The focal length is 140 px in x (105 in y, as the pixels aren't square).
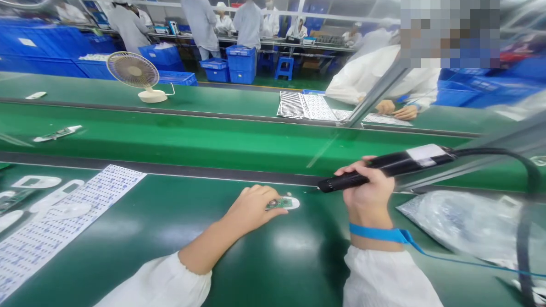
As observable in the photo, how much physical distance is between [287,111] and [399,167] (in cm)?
50.2

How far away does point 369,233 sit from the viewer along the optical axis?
244 millimetres

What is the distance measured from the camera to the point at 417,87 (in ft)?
2.72

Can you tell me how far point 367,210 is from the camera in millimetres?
243

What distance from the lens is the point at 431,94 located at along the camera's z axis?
78.9cm

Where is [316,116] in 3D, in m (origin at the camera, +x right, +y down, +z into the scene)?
(0.193, -0.222, 0.656)

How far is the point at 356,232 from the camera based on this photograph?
10.10 inches

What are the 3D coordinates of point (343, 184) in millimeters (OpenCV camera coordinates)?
(133, 76, 284)

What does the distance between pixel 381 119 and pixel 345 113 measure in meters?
0.18

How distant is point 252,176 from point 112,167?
1.266ft

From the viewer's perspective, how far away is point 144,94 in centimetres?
60.2

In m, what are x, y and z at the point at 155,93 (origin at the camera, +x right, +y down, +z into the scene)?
(-0.563, -0.384, 0.617)

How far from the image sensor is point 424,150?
0.713ft

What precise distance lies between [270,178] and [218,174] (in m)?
0.15

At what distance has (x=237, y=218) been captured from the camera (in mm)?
254

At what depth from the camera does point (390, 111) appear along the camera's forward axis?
0.70 meters

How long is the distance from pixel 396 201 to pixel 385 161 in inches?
9.61

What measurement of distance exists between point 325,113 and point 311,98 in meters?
0.20
